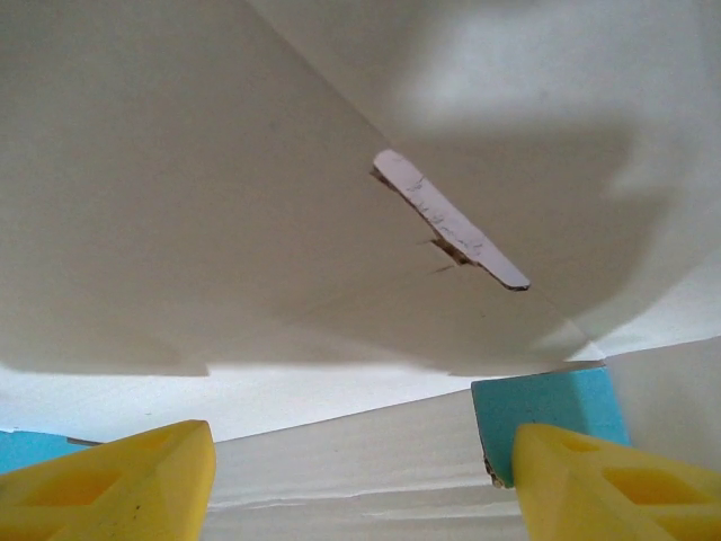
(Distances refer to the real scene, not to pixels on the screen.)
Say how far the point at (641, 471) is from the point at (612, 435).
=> About 2.9cm.
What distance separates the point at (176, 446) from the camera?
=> About 7.8cm.
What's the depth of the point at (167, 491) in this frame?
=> About 7.4cm.
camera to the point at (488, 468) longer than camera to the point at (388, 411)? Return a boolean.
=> False
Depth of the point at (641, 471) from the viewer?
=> About 7.0cm.
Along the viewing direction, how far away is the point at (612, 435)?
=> About 9.6cm.
